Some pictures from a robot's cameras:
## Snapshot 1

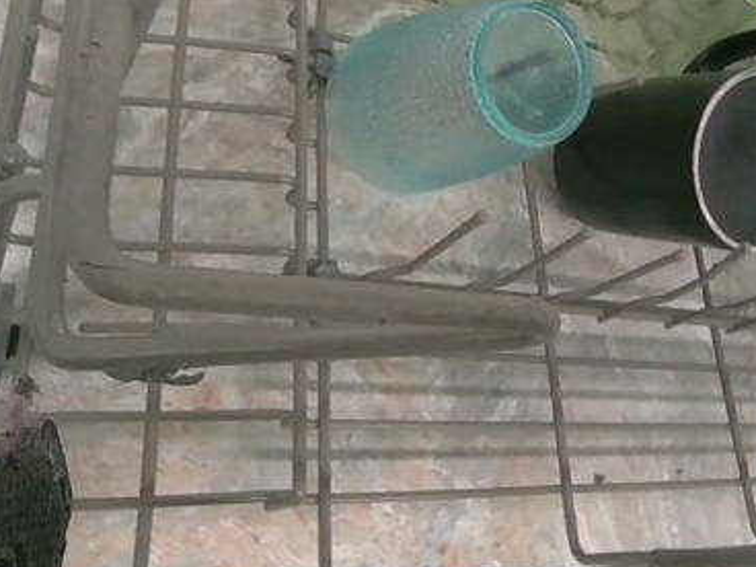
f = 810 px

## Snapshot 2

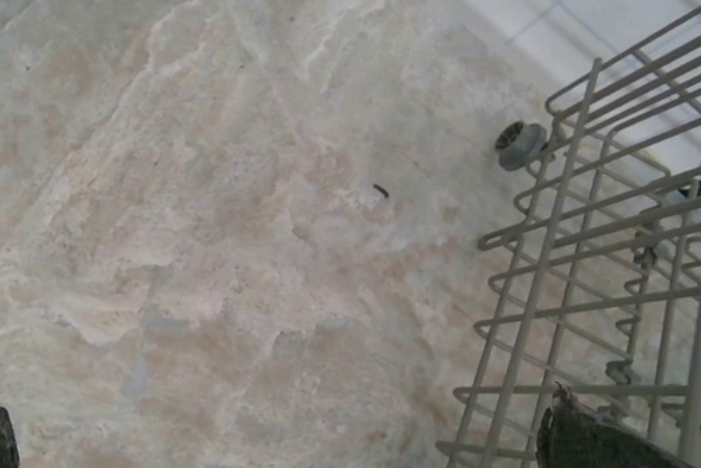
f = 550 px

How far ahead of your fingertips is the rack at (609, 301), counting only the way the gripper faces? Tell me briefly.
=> 0.239 m from the fingertips.
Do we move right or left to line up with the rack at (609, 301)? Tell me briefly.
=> The rack at (609, 301)? right.
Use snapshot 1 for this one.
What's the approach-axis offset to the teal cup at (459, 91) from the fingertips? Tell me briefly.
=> 0.190 m more.
